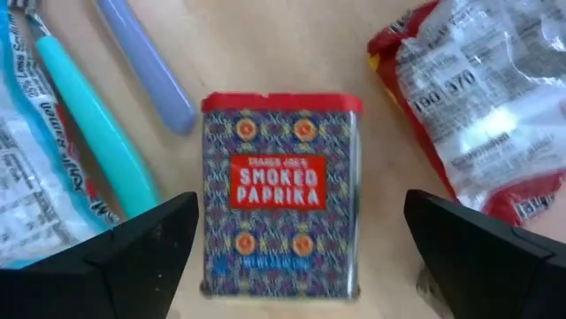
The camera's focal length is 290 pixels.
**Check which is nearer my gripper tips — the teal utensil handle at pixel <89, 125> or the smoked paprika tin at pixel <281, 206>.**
the smoked paprika tin

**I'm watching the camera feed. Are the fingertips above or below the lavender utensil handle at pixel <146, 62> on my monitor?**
below

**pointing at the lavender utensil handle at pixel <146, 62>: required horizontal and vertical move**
left by 8.3 cm, up by 4.9 cm

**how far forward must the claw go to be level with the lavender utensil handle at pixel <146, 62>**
6.7 cm

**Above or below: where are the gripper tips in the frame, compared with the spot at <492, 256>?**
above

